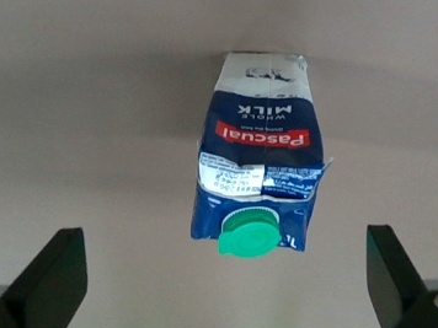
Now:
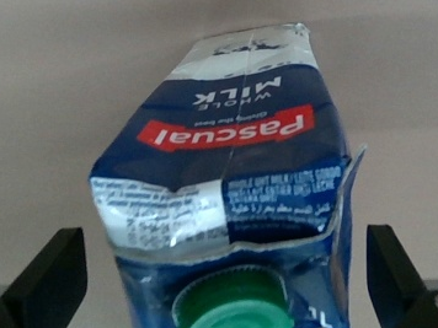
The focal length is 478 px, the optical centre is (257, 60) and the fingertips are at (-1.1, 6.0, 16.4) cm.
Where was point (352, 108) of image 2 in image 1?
[324, 121]
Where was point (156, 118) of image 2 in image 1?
[220, 119]
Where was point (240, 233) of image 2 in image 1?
[266, 191]
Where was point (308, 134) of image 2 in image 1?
[305, 148]
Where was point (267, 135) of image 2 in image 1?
[283, 143]
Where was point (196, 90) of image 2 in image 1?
[237, 102]
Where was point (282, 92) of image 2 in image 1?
[291, 117]
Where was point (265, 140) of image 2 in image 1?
[282, 146]
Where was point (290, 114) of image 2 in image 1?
[296, 133]
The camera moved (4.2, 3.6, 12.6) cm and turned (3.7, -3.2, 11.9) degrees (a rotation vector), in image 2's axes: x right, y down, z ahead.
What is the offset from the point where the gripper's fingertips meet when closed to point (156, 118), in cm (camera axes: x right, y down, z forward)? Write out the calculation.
Same point in image 1: (220, 119)
Lens distortion: small
With the camera's turn undone = (220, 119) rotated by (-3.7, 3.2, -11.9) degrees = (263, 154)
Disparity in x = 263 - 156 = 107 px
Pixels from centre = 263 - 257 = 6 px
Depth = (focal length · move right - pixels from centre · move ahead) / disparity = (478 · 4.2 - 6 · 12.6) / 107 = (2007.6 - 75.6) / 107 = 1932 / 107 = 18.1 cm
Right of the camera = (x - centre x) · depth / focal length = (156 - 257) · 18.1 / 478 = -3.8 cm
Down from the camera = (y - centre y) · depth / focal length = (118 - 60) · 18.1 / 478 = 2.2 cm
From the fingertips = (right, down, depth) - fingertips = (-3.8, 2.2, 18.1) - (-1.1, 6.0, 16.4) = (-2.7, -3.8, 1.7) cm
Is that point where the fingertips would close? no
